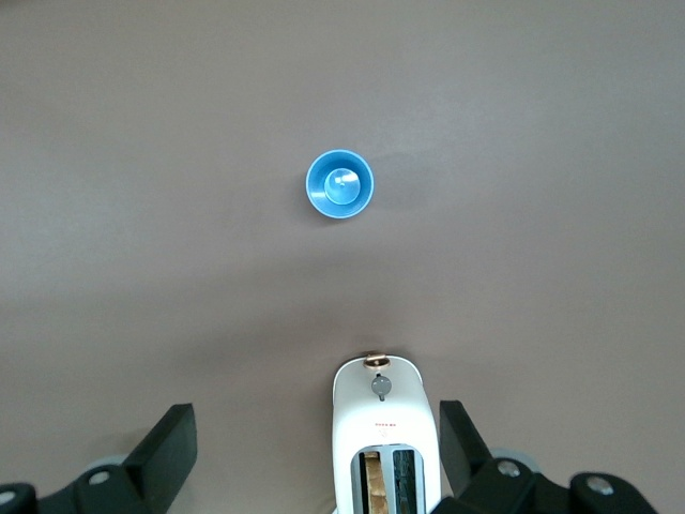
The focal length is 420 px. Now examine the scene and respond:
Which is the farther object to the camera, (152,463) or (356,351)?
(356,351)

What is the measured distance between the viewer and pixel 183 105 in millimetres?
599

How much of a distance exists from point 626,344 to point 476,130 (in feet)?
1.32

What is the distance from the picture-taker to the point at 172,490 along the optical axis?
0.14 meters

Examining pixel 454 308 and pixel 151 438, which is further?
pixel 454 308

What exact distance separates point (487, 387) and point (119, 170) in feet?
2.15

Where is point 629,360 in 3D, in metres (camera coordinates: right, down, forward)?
(0.441, 0.158, 0.635)

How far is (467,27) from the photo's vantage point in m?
0.57

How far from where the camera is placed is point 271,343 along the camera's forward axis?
652 millimetres

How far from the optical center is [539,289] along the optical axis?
623 mm

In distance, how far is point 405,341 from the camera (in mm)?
644

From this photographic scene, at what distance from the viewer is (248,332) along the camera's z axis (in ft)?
2.13

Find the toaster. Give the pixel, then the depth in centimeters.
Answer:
(385,428), 49.9 centimeters

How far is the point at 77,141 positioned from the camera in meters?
0.61

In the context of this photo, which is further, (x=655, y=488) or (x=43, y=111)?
(x=655, y=488)

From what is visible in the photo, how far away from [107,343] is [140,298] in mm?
97

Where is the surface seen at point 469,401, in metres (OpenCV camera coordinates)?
(0.197, 0.226, 0.656)

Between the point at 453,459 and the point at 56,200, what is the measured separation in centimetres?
70.0
